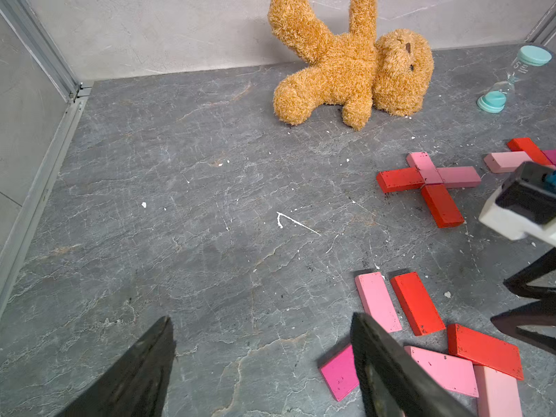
Which is nearer to us in this shot, pixel (x=33, y=169) or pixel (x=499, y=43)?
pixel (x=33, y=169)
When you look at this photo, can you tell me which of the two, pixel (x=353, y=167) or pixel (x=193, y=246), is positioned farther away from the camera that took it?
pixel (x=353, y=167)
Less than 20 cm from the camera: is that where pixel (x=259, y=229) is?
no
What's the camera depth reading for pixel (x=286, y=312)?
27.8 cm
Camera distance of pixel (x=201, y=387)?
23.9 cm
